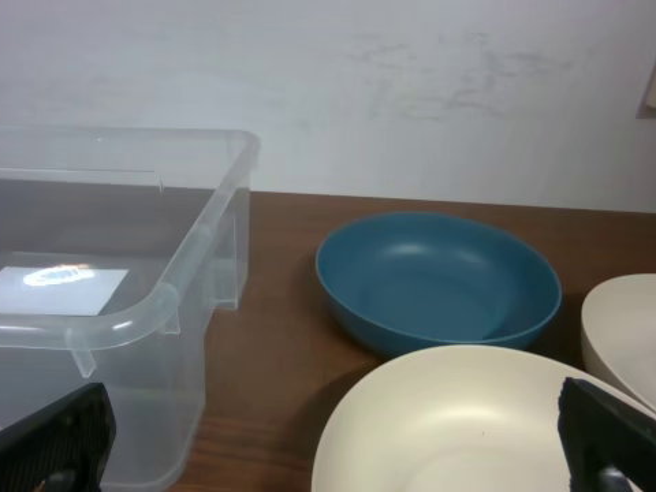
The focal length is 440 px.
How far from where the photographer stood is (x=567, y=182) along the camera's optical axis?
0.595 m

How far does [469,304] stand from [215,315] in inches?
8.99

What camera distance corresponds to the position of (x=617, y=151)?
0.569m

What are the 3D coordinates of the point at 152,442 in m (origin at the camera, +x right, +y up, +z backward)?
(-0.094, -0.105, -0.236)

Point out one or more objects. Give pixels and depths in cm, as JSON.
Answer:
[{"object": "cream bowl", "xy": [492, 424], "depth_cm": 28.0}]

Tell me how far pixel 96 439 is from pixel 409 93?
1.782ft

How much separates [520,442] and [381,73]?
0.438 m

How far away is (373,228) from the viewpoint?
444mm

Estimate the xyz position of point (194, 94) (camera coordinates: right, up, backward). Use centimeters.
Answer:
(-17.6, 19.9, -58.2)

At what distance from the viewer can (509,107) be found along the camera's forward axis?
0.556m

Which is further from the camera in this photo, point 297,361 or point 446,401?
point 297,361

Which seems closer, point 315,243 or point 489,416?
point 489,416

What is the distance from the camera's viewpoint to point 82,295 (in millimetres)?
403

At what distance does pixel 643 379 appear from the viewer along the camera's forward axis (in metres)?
0.329

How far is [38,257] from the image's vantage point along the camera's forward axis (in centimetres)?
45.7

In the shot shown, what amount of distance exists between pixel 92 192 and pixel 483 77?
18.16 inches

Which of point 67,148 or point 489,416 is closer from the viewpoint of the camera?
point 489,416

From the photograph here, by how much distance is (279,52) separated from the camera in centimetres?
54.8
